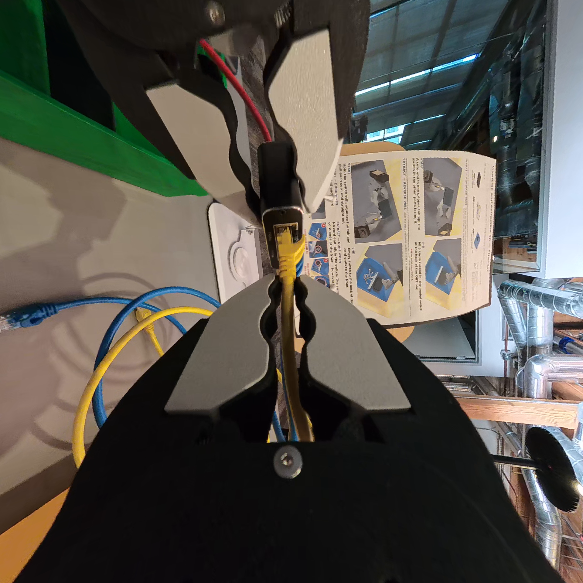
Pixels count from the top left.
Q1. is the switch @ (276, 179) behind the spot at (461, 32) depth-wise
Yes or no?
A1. no

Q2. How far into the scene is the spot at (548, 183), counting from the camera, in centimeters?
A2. 205.3 centimeters

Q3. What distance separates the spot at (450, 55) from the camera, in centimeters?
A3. 392.2 centimeters

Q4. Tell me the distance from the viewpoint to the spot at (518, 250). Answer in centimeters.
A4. 338.6 centimeters

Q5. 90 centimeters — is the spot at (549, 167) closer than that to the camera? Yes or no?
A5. no

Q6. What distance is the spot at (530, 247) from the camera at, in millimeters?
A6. 3081 millimeters

